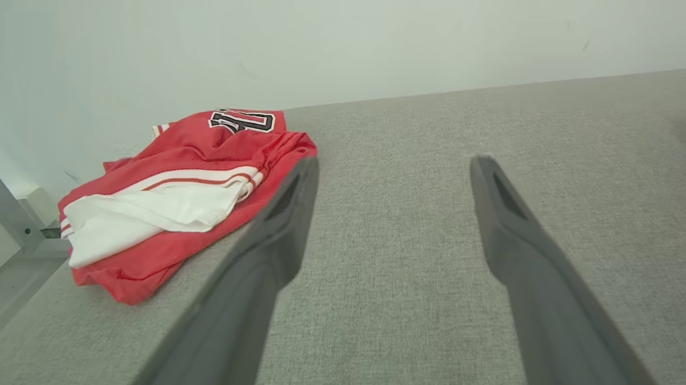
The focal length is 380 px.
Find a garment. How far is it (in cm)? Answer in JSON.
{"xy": [172, 197], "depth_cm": 29.7}
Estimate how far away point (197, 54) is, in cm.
64.7
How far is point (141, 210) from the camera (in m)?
0.288
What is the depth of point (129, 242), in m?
0.278
